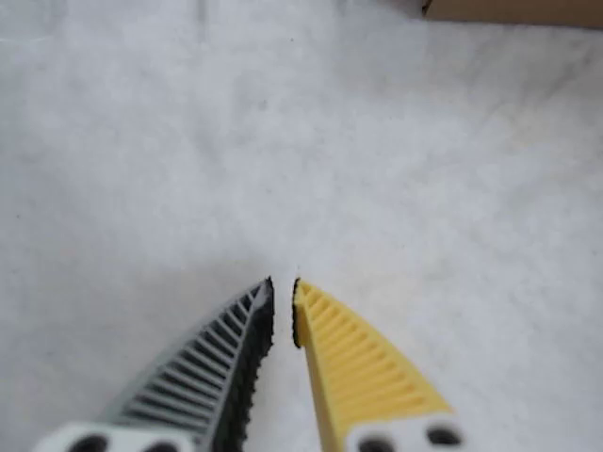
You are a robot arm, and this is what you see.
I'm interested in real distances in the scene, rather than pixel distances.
Going straight from point [236, 317] to point [431, 109] covers 5.3 inches.
The distance between the lens and point [179, 221] is 7.4 inches.
The camera is separated from point [167, 122] by 7.6 inches.
Weighing point [236, 317] against point [372, 387] for camera distance, the nearer is point [372, 387].
The vector from point [167, 122] to point [142, 247] has a length of 2.3 inches.
The estimated depth of point [142, 247] from the camera is 7.3 inches.
